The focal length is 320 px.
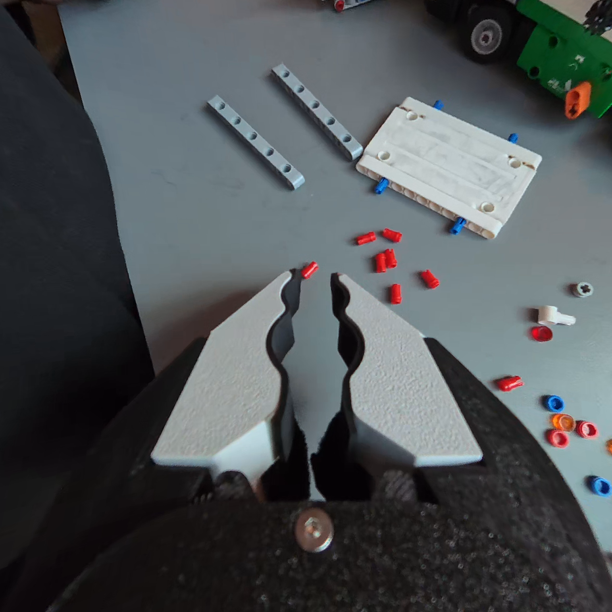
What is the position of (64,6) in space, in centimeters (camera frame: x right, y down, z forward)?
(-18.3, -22.7, 25.4)

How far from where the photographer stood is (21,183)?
147 millimetres

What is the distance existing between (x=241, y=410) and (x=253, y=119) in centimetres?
19.9

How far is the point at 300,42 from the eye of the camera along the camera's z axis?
22.3cm

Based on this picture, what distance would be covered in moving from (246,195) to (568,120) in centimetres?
19.9

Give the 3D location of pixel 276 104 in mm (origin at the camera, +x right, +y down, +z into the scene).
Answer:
(-19, -131, 211)

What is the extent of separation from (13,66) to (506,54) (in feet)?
0.907

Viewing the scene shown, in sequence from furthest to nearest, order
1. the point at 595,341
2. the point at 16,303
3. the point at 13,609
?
the point at 595,341
the point at 16,303
the point at 13,609

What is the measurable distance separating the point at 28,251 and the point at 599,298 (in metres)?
0.267

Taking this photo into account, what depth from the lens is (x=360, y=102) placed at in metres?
0.205

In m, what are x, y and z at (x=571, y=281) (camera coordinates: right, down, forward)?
(0.139, -0.013, 0.161)

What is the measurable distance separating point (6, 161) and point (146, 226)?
6.3 cm

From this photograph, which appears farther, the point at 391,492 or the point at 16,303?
the point at 16,303

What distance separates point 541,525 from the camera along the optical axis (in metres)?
0.051

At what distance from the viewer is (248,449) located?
0.067 meters

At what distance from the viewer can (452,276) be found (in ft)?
0.553

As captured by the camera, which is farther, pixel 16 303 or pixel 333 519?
pixel 16 303

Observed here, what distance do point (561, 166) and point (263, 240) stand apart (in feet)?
0.580

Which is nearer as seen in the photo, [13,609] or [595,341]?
[13,609]

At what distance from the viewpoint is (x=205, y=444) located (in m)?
0.067

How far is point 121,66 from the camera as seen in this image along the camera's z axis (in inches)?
9.17

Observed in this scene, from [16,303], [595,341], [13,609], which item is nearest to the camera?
[13,609]

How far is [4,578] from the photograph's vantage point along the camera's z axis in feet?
0.453
